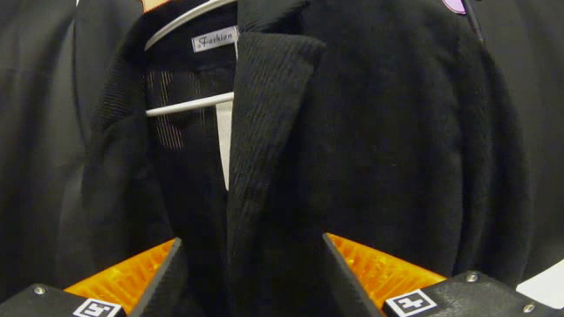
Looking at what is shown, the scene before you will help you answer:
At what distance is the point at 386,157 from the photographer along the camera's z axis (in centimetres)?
15.6

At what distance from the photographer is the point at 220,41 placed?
0.22 meters

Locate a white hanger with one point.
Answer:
(209, 7)

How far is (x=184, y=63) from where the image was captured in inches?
9.38

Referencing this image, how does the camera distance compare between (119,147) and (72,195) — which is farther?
(72,195)

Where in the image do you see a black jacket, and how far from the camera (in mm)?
[383,120], 153 mm

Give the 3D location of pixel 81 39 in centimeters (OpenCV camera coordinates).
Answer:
(-80.9, -51.4, 82.2)

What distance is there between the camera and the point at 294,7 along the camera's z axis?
145mm

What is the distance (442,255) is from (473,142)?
0.08 m

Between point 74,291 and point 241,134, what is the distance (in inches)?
4.45

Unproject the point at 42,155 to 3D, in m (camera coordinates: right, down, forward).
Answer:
(-0.858, 0.035, 0.747)

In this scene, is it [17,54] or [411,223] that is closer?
[411,223]

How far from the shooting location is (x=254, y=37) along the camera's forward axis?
137 millimetres

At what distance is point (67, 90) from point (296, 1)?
42.84 inches

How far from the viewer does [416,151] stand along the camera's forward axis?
0.487 feet

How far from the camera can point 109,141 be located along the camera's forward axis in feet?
0.71

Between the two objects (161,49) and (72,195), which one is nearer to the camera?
(161,49)

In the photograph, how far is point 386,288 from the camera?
0.09 m

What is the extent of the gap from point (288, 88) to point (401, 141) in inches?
2.94
